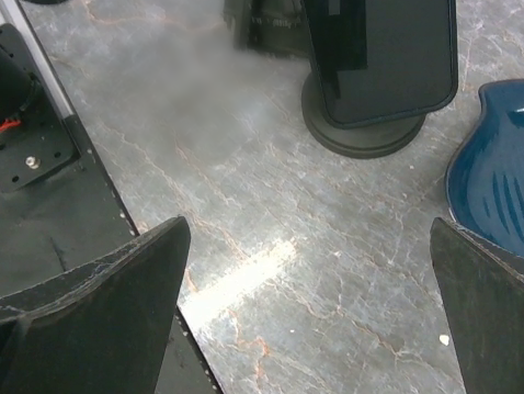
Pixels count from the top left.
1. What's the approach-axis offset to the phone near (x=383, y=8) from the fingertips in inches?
Approximately 4.3 inches.
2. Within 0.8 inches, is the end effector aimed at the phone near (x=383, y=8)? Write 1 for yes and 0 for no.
0
